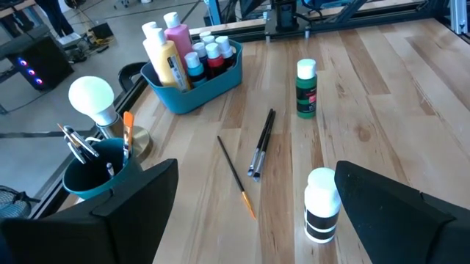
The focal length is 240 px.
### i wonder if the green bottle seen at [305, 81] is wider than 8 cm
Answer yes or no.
No

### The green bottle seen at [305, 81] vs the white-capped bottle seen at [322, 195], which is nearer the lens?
The white-capped bottle

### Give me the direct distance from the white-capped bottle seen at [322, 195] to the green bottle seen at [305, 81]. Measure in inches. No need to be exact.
About 8 in

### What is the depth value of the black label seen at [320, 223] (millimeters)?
About 232 mm

